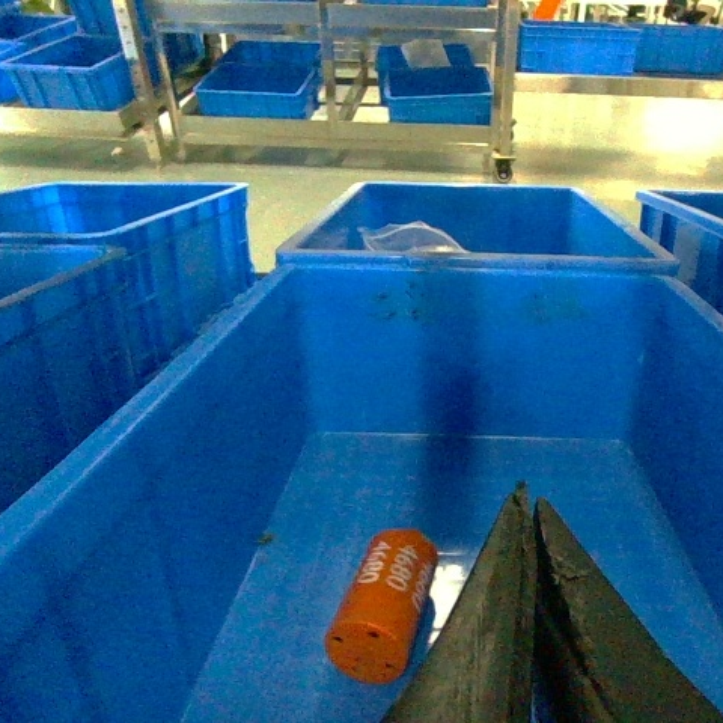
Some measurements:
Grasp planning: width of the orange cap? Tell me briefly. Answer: Looks like 4.1 centimetres.
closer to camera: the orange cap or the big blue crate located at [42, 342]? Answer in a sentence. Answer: The orange cap is closer.
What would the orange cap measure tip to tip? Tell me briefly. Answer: 8.6 centimetres.
